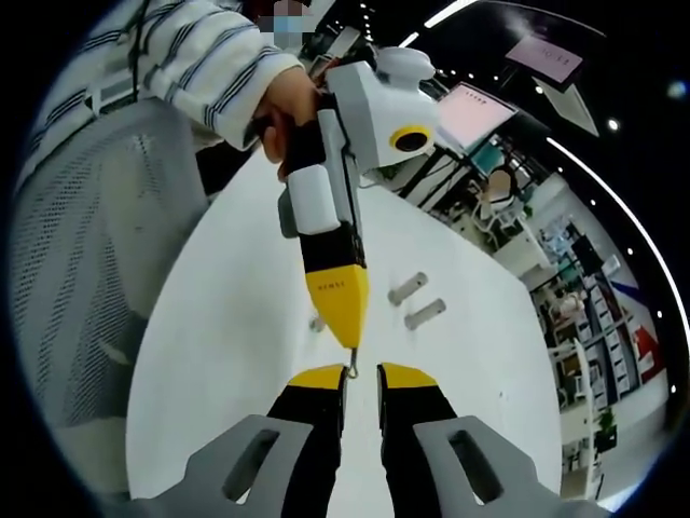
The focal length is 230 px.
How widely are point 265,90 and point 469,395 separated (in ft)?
1.528

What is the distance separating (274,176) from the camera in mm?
357

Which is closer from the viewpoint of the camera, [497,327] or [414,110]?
[414,110]

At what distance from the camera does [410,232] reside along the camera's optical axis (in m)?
0.490

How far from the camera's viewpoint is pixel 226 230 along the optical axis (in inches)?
9.93

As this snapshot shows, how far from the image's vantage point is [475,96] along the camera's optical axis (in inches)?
20.66

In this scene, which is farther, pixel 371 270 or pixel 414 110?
pixel 371 270

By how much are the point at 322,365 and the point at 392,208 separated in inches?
15.27

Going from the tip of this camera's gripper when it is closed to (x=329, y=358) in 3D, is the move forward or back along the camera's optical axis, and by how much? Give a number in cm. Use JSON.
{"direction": "forward", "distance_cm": 11.0}

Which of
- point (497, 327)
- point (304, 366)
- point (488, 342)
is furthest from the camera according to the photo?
point (497, 327)

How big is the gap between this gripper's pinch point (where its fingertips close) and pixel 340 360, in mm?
126

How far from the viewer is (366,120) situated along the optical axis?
0.360ft

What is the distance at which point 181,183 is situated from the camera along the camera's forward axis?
198 millimetres

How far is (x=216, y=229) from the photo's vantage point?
0.801ft

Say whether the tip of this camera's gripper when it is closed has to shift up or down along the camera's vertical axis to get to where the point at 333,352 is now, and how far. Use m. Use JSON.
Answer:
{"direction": "down", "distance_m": 0.037}

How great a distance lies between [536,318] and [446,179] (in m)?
1.388

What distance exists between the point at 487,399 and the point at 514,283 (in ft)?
2.075

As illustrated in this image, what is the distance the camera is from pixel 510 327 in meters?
0.534

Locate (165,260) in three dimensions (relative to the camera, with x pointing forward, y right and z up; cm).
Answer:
(19.2, -21.6, 0.4)

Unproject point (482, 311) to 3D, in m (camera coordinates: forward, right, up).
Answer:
(0.482, 0.302, -0.113)

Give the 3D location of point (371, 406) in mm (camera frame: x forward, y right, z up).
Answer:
(224, 17, -161)

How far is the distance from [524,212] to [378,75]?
4.331 metres

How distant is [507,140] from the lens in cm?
135.8

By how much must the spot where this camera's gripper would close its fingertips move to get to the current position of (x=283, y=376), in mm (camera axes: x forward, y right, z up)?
(72, -76, -48)

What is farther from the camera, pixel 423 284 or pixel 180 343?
pixel 423 284

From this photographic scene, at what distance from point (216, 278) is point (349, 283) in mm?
183

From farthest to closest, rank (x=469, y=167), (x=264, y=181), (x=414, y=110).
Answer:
(x=469, y=167) > (x=264, y=181) > (x=414, y=110)
